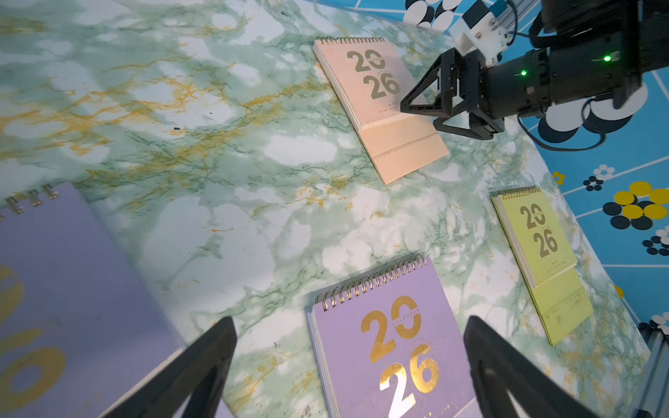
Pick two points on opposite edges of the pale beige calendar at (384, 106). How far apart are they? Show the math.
Physical size ~ 22.1 cm
Edge pixels: (348, 37), (418, 168)
Size in the image = sqrt((418 - 348)**2 + (168 - 37)**2) = 149 px
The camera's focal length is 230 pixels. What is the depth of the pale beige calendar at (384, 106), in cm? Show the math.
Distance from the camera = focal length * physical size / size in the image = 230 * 22.1 / 149 = 34.1 cm
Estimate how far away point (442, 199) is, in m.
0.34
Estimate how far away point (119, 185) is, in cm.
18.8
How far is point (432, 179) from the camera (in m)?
0.35
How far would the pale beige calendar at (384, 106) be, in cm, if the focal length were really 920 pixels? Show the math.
Distance from the camera = focal length * physical size / size in the image = 920 * 22.1 / 149 = 136.5 cm
